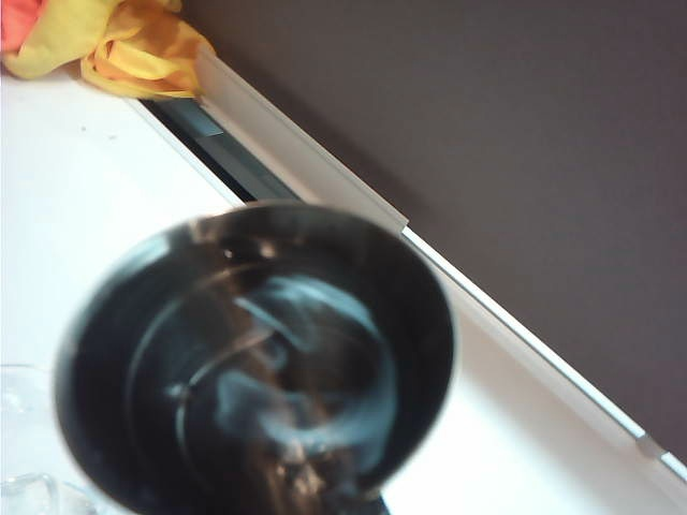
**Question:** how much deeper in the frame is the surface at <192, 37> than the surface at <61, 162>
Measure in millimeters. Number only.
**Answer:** 162

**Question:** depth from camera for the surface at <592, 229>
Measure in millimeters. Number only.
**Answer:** 422

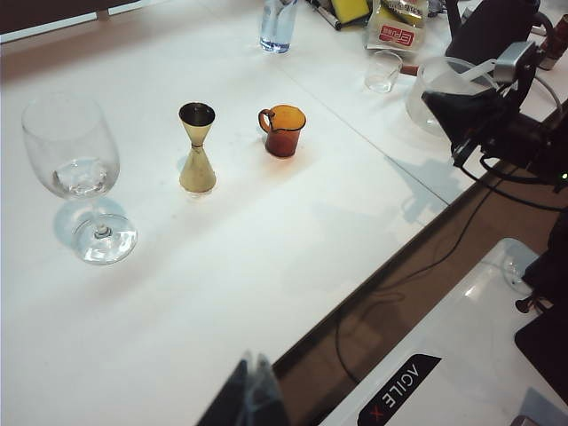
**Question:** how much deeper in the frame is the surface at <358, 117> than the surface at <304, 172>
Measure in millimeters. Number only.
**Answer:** 101

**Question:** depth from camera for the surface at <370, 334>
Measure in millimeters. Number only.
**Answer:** 1264

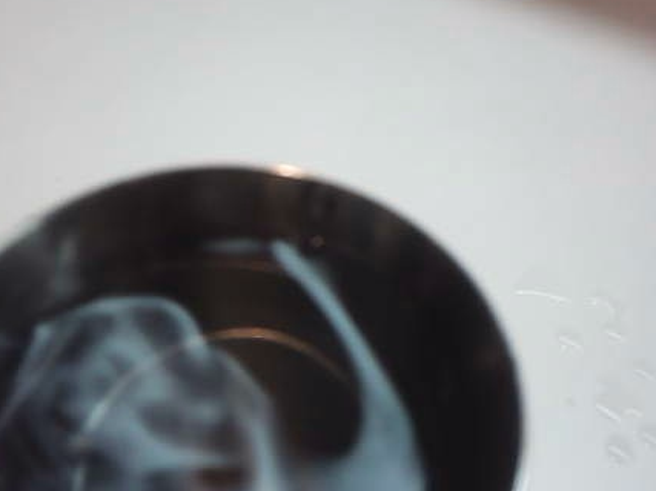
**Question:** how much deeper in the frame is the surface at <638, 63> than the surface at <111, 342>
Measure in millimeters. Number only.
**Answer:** 134

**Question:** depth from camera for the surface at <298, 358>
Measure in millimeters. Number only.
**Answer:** 187

